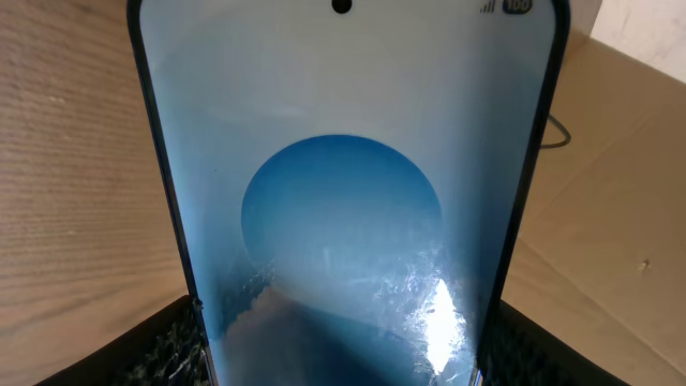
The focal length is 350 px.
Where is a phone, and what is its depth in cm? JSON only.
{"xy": [348, 112], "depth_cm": 6.6}
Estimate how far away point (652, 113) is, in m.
0.658
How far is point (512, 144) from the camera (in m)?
0.067
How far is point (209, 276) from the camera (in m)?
0.082
